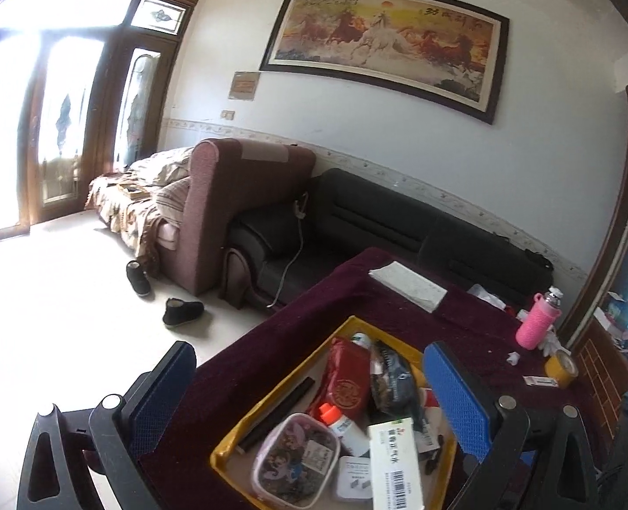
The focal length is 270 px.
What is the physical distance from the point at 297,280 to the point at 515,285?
4.302 feet

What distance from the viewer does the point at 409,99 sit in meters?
1.51

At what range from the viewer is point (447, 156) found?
152.1 centimetres

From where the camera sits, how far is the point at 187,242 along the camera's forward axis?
1315 mm

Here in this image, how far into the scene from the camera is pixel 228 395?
0.26 metres

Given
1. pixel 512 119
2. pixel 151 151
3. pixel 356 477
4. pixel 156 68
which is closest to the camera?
pixel 356 477

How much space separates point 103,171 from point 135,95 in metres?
0.88

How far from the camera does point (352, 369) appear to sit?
0.991ft

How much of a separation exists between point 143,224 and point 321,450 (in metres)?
1.60

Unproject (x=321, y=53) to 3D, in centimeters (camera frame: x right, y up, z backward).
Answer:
(7.2, 153.3, -162.7)

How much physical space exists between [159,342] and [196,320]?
0.25m

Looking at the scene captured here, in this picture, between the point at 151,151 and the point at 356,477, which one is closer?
the point at 356,477

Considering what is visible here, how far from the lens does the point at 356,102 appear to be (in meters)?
1.67

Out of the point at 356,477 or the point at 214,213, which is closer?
the point at 356,477

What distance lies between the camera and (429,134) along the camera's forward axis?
1.53 metres

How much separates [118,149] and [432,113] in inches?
116.46

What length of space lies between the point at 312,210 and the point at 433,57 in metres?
1.39

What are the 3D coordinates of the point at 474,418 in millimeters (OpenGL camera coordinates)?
(49, -48, -60)

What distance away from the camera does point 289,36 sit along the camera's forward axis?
5.488 ft

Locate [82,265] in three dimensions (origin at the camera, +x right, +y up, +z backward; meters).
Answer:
(-1.534, -0.046, -1.302)

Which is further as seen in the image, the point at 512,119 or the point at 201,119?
the point at 201,119

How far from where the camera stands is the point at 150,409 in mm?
61

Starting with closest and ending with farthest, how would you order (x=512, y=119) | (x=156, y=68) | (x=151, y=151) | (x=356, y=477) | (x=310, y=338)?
(x=356, y=477)
(x=310, y=338)
(x=512, y=119)
(x=156, y=68)
(x=151, y=151)
